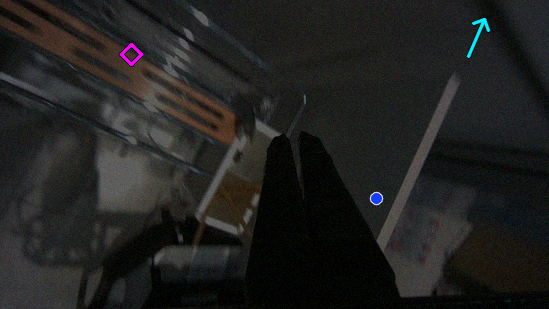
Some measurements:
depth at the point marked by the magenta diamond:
31.7 cm
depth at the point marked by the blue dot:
27.1 cm
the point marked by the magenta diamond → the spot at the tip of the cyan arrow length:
37.1 cm
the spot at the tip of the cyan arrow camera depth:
27.3 cm
